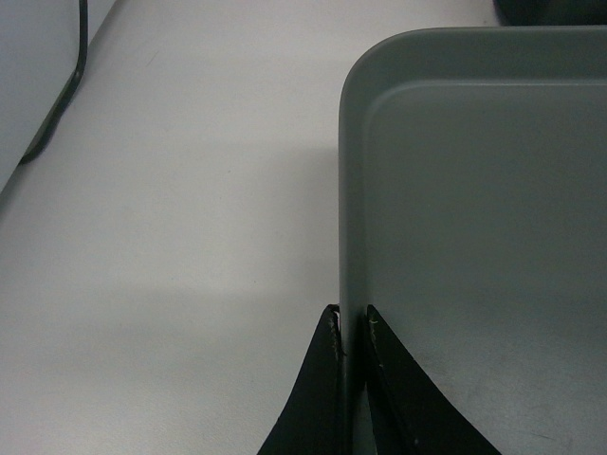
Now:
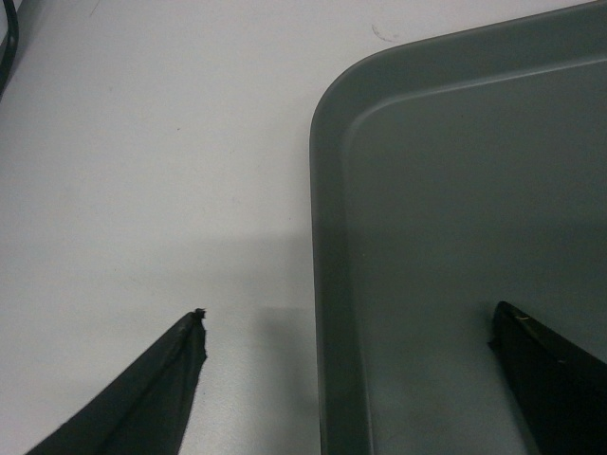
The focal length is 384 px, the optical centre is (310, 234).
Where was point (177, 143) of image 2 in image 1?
[229, 182]
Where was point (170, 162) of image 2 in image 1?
[222, 197]
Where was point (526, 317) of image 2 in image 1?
on the gripper
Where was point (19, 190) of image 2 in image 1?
[80, 202]
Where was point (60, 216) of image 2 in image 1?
[119, 229]
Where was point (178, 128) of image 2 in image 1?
[229, 170]
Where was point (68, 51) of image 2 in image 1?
[126, 91]
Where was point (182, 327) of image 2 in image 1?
on the gripper
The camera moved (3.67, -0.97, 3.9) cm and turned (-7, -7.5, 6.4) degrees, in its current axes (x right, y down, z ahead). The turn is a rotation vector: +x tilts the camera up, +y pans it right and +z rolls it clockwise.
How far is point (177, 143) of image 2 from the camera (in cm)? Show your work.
Same point in image 1: (229, 182)
Lens distortion: small
With the camera's turn undone = (229, 182) rotated by (7, 7.5, -6.4) degrees = (271, 141)
Disparity in x = 271 - 177 = 94 px
Pixels from centre = 271 - 310 = -39 px
Depth = (focal length × move right - pixels from centre × move ahead) / disparity = (384 × 3.67 - (-39) × 3.9) / 94 = (1409.28 - (-152.1)) / 94 = 1561.38 / 94 = 16.6 cm
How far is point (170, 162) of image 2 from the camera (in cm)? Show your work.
Same point in image 1: (222, 197)
Lens distortion: small
With the camera's turn undone = (222, 197) rotated by (7, 7.5, -6.4) degrees = (266, 158)
Disparity in x = 266 - 170 = 96 px
Pixels from centre = 266 - 310 = -44 px
Depth = (focal length × move right - pixels from centre × move ahead) / disparity = (384 × 3.67 - (-44) × 3.9) / 96 = (1409.28 - (-171.6)) / 96 = 1580.88 / 96 = 16.5 cm
